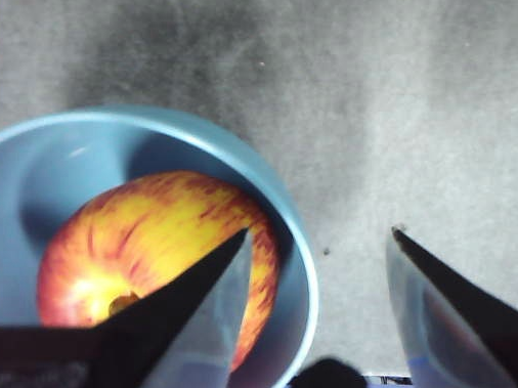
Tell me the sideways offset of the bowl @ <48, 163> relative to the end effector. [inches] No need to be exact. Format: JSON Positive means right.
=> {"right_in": -4}
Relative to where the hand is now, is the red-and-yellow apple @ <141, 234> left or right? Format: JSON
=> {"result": "left"}
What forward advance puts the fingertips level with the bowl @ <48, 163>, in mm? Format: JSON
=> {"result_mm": 42}
